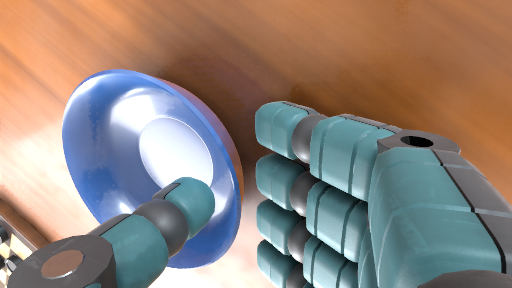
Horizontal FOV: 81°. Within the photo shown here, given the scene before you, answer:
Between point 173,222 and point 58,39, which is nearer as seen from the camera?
point 173,222

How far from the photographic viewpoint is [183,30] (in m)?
0.188

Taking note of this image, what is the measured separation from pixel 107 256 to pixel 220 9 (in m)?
0.138

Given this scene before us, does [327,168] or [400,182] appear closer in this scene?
[400,182]

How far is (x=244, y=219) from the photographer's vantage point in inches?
8.87

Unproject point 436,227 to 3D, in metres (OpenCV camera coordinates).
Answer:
(0.033, 0.015, 0.056)

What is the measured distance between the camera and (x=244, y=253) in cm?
23.8

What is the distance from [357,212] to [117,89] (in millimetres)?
165

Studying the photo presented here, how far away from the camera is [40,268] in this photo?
4.01 inches

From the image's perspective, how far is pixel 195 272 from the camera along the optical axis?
272 millimetres

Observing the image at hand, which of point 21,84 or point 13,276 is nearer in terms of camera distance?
point 13,276

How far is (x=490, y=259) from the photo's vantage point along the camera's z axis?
0.050 meters

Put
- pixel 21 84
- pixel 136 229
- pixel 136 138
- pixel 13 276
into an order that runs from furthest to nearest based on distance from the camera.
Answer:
pixel 21 84, pixel 136 138, pixel 136 229, pixel 13 276

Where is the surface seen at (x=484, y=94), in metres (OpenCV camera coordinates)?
(0.105, -0.023, 0.139)

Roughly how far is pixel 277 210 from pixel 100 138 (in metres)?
0.148

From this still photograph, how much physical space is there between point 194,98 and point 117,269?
9.5 cm

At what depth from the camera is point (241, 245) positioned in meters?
0.236

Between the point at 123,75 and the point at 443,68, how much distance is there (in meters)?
0.163

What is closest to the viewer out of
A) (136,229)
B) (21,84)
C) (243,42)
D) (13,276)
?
(13,276)

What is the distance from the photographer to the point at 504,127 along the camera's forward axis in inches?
5.54

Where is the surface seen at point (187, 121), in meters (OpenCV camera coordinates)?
(-0.046, -0.015, 0.202)

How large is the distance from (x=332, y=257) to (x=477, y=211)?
7.9 cm

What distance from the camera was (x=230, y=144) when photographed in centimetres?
17.1
